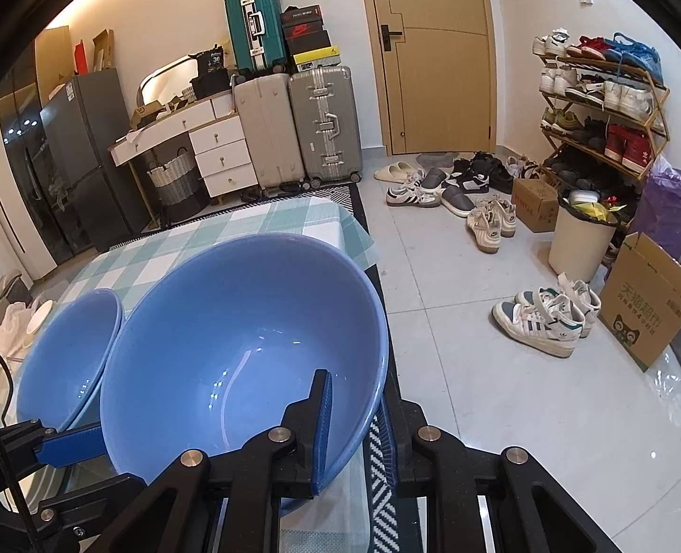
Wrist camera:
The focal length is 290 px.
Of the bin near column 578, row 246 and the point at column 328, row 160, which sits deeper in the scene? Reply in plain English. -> From the camera's viewpoint, the farther of the bin near column 578, row 246 and the point at column 328, row 160 is the point at column 328, row 160.
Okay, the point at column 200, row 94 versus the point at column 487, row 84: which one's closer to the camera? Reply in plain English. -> Of the point at column 487, row 84 and the point at column 200, row 94, the one nearer the lens is the point at column 200, row 94.
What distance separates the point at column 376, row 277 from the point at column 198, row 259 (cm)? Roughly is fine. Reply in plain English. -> The actual distance between the point at column 376, row 277 and the point at column 198, row 259 is close to 84 centimeters.
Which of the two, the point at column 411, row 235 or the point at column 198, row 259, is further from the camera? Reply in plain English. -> Of the point at column 411, row 235 and the point at column 198, row 259, the one sitting further away is the point at column 411, row 235.
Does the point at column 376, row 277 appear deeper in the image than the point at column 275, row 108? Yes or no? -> No
